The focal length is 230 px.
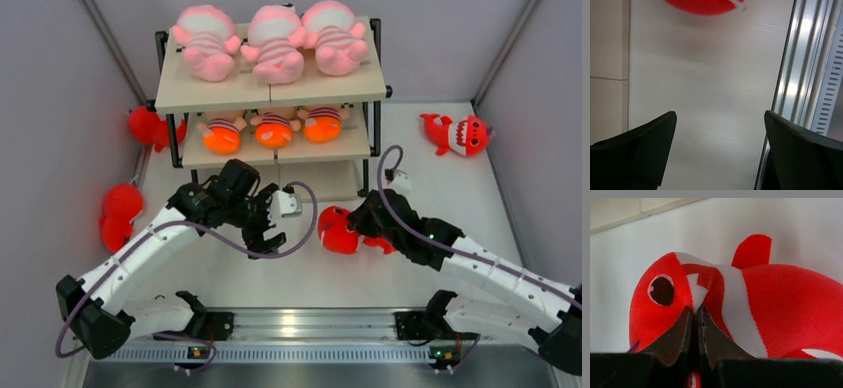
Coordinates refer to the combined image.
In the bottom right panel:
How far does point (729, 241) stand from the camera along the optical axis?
0.981 feet

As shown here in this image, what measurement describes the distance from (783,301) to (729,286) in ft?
0.133

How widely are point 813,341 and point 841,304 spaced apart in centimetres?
3.4

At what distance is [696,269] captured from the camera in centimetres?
14.9

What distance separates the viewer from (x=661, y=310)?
14.7cm

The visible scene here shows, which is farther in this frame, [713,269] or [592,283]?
[592,283]

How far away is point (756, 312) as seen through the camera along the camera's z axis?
15.6 cm

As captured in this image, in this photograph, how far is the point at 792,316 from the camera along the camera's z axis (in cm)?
16.1

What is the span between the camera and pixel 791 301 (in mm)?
164

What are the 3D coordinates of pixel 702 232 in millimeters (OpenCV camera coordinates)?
(-20, -87, 317)

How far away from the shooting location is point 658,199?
1.051 feet

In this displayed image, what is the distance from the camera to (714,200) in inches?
11.91

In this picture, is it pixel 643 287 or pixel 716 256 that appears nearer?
pixel 643 287

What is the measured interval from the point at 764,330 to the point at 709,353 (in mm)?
87

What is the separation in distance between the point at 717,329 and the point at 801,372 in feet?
0.230

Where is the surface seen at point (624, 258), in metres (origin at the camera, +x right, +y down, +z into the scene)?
(-0.171, -0.063, 0.402)

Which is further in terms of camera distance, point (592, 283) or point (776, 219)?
point (592, 283)
